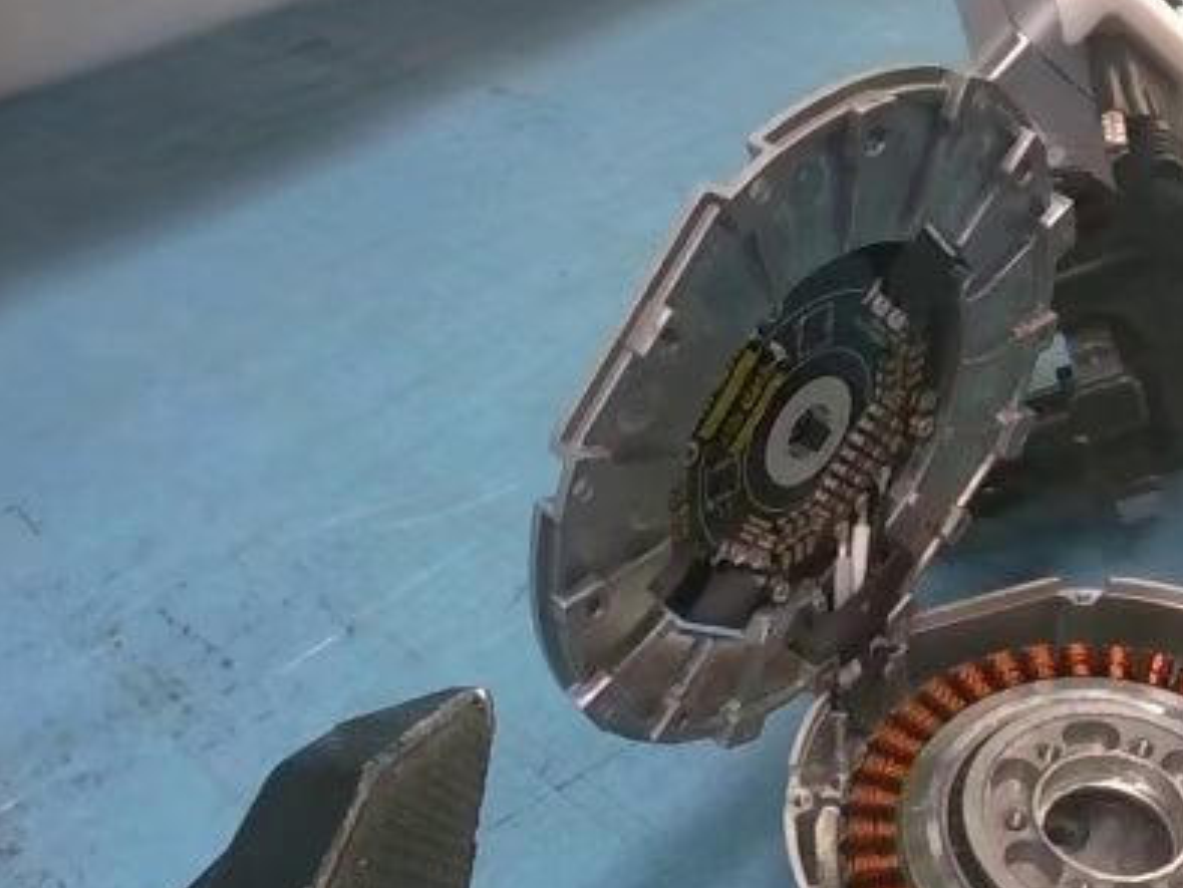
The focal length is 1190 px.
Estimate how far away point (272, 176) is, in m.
0.436
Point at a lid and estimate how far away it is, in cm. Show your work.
Location: (787, 431)
Edge pixels: (613, 729), (997, 89)
Span in the image = √((997 - 613)² + (729 - 89)²) = 746 px
Physical span ≈ 8.9 cm
Distance from the camera = focal length · physical span / span in the image = 1190 · 8.9 / 746 = 14.2 cm
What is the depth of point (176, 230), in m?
0.410
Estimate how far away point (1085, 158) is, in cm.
21.5
